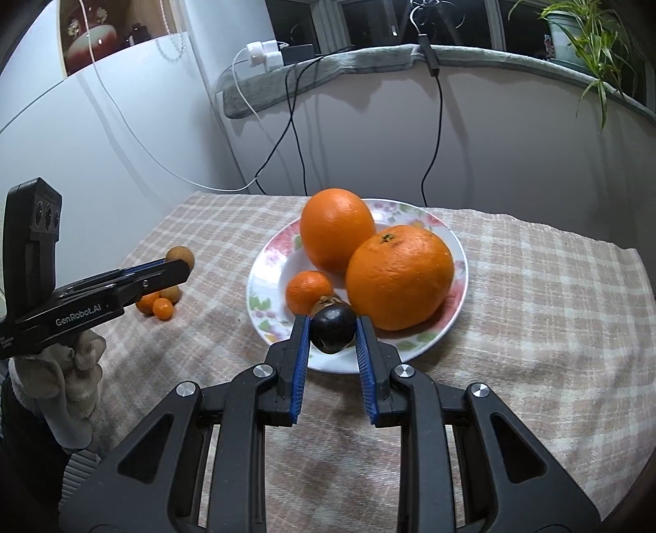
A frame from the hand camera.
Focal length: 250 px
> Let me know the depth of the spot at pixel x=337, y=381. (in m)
0.164
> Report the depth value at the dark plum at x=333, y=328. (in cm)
11.1
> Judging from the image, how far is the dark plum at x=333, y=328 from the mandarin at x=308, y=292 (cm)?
7.2
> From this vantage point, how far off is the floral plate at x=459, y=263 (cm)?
17.5
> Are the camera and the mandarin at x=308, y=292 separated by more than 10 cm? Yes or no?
Yes.
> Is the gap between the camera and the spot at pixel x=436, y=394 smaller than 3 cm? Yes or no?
No.
